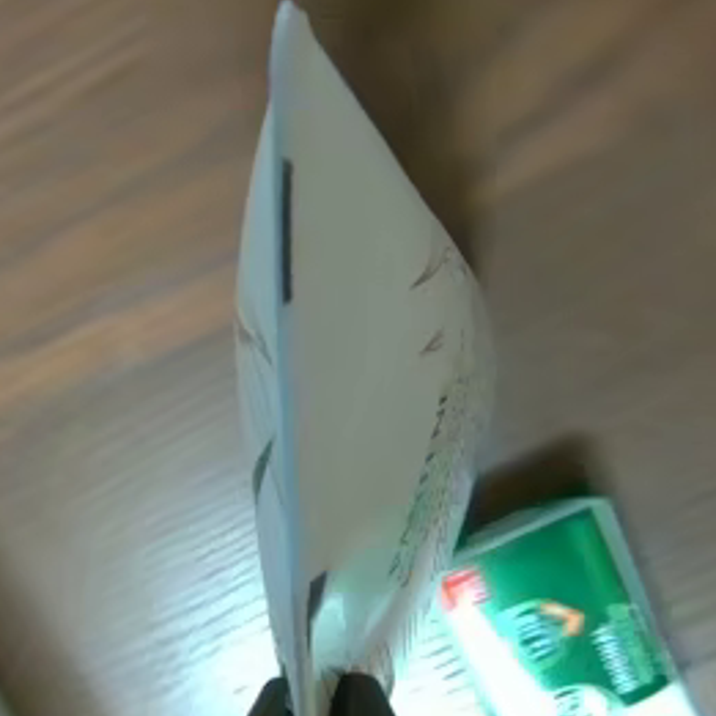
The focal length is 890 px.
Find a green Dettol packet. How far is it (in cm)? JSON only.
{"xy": [544, 591], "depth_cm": 25.3}
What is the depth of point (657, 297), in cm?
26.0
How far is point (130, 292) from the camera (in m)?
0.27
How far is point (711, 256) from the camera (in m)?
0.26
